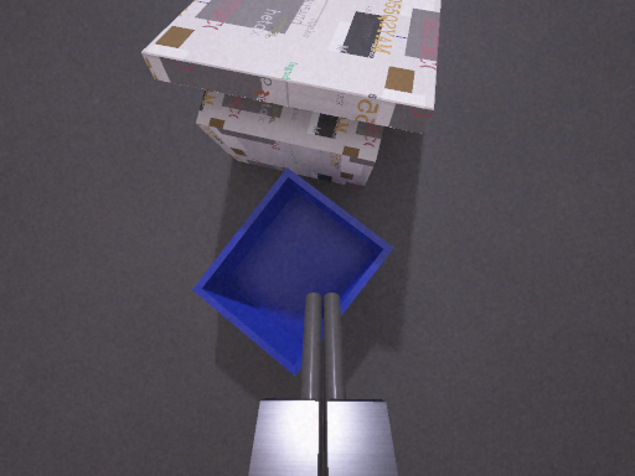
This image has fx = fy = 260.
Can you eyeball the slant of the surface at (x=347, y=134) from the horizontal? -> Approximately 0°.
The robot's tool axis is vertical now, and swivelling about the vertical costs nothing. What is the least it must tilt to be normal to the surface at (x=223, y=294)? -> Approximately 90°.
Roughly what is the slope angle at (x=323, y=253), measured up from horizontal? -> Approximately 0°.
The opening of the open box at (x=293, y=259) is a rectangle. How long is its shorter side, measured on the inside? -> Approximately 62 millimeters.
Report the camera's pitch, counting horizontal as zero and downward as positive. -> Approximately 85°.
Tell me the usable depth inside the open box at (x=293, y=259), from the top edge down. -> Approximately 30 millimeters.
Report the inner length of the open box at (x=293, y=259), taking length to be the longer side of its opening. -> Approximately 74 millimeters.
